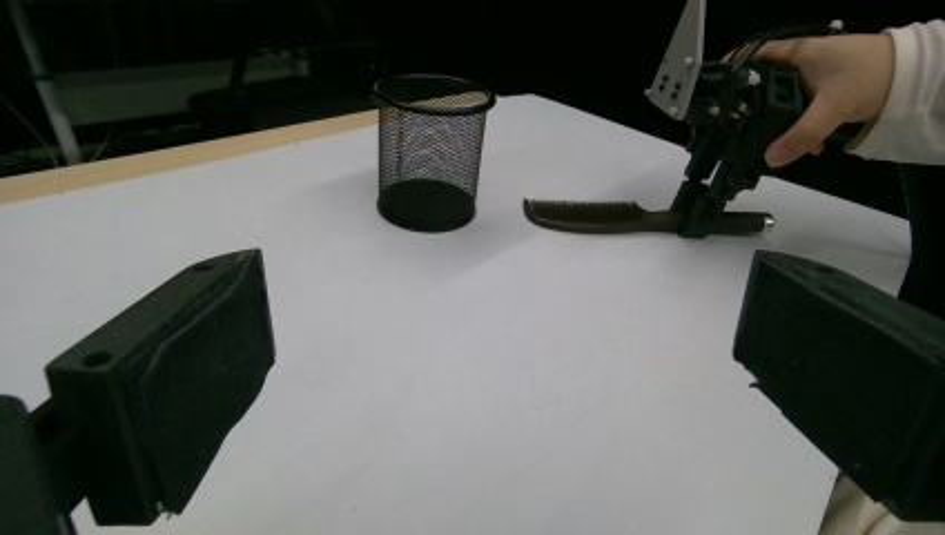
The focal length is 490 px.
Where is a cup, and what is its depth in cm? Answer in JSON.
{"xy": [433, 152], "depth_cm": 34.4}
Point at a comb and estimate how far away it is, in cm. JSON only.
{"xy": [585, 212], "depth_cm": 41.0}
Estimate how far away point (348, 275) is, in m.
0.33
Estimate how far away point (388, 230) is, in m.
0.38
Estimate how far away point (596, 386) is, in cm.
26.8
